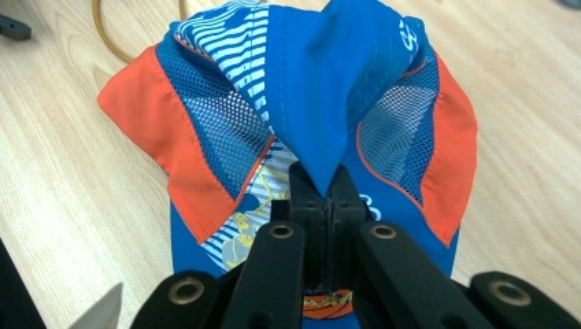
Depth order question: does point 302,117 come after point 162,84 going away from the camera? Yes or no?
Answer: no
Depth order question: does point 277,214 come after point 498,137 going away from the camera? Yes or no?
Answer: no
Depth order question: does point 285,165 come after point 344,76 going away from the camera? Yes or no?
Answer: yes
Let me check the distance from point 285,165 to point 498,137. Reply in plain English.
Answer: I'd say 19.9cm.
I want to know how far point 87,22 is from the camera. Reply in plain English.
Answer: 26.8cm.
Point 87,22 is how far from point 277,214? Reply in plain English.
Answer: Close to 29.1cm.
